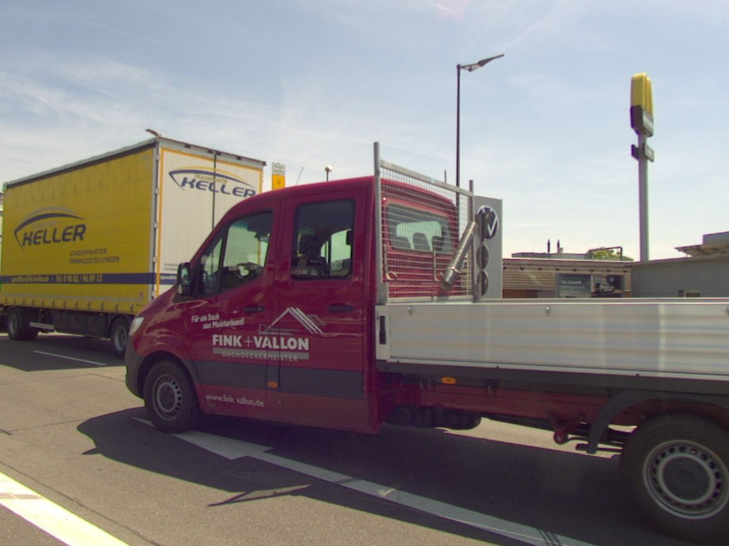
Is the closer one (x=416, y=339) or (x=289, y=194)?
(x=416, y=339)

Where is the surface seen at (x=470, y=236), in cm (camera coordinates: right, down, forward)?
(83, -28, 484)

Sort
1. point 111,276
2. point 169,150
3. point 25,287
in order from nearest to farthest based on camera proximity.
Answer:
1. point 169,150
2. point 111,276
3. point 25,287

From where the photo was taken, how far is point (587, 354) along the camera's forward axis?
379 cm

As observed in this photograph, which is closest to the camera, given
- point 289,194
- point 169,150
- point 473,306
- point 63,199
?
point 473,306

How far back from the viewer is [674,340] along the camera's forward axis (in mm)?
3557

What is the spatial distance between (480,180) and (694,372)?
7.37ft

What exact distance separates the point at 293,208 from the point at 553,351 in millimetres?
2379

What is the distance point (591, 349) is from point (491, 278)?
1581mm

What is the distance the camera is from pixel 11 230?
588 inches

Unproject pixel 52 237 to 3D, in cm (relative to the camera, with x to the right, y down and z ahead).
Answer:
(-705, -78, 1328)

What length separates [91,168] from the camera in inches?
483

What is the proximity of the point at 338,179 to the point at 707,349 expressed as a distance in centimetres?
281

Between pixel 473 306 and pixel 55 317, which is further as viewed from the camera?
pixel 55 317

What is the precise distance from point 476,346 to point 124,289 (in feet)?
29.0

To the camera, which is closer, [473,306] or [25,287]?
[473,306]

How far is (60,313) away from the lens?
13224 millimetres

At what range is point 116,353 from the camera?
41.7 feet

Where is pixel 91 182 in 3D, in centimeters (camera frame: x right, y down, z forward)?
(-566, -183, 1223)

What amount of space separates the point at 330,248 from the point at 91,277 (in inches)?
353

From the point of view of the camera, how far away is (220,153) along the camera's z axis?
11474 millimetres

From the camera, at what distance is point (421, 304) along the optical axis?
438cm

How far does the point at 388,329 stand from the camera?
14.8 feet
